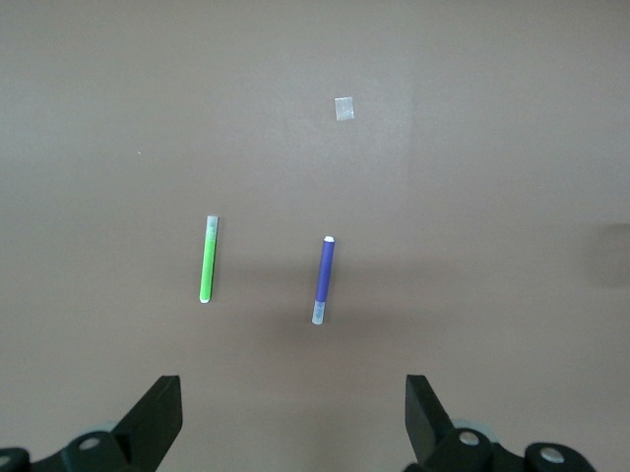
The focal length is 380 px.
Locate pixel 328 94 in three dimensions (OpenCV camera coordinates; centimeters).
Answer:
(1.4, -19.9, 52.1)

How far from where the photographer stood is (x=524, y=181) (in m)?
0.53

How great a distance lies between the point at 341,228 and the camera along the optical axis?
0.55m

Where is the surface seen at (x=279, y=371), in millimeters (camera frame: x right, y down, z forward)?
(-61, 205, 596)

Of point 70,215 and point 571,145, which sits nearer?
point 571,145

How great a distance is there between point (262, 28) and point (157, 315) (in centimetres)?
44.8

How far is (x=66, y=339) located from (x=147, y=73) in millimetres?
437

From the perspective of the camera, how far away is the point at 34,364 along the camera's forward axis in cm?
62.2

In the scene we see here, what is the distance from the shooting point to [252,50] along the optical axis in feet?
1.70

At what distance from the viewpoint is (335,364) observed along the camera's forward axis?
0.59 m

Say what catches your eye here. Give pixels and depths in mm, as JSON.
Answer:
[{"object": "green pen", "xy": [209, 259], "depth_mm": 565}]

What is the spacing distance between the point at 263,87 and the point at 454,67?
0.26 meters

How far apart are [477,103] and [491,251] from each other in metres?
0.21

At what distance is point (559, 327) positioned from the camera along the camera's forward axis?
1.833ft

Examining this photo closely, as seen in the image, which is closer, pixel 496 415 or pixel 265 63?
pixel 265 63

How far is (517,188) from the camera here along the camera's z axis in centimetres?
52.8

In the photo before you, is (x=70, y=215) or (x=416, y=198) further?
(x=70, y=215)

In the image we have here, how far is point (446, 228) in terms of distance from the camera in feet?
1.78
